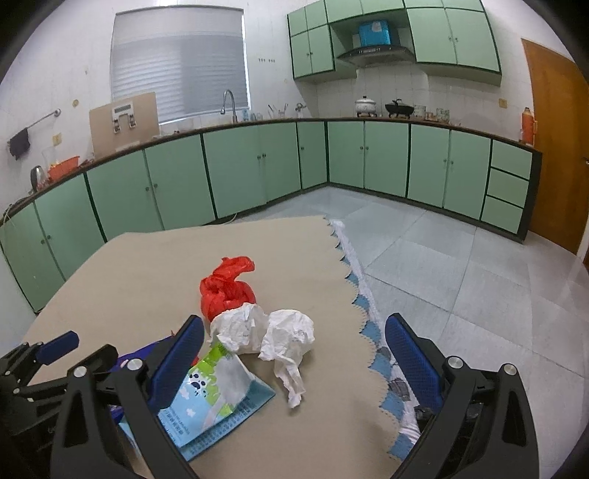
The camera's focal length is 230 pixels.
Operator: Has the surface at (126, 257) got more than 0.78 metres of space between it and the camera?
Robot: no
Operator: how far away is the surface at (336, 413) from the camera in this shot
Robot: 0.127 metres
Operator: camera to the surface at (279, 391) distance pls
Robot: 0.148 metres
Operator: Depth to the surface at (164, 113), please.
Robot: 1.478 metres
Operator: The surface at (428, 308) — depth?
Robot: 0.823 metres
Operator: Please estimate how far the surface at (126, 257) lies from the surface at (428, 308).
Robot: 1.040 metres
Operator: Range to the surface at (172, 79)?
Robot: 1.368 metres
Operator: Guess how far the surface at (320, 410) is from the lens.
Robot: 0.131 metres
